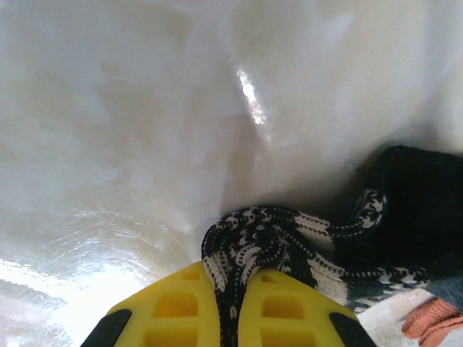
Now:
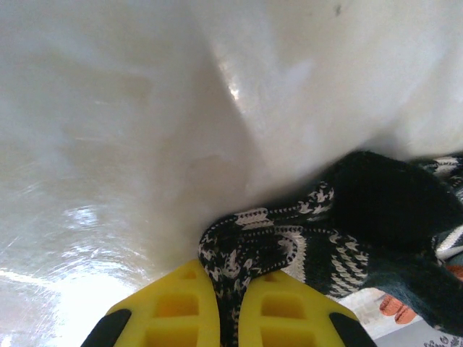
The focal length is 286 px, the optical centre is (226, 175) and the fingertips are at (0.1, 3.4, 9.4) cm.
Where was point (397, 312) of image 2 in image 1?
[421, 335]
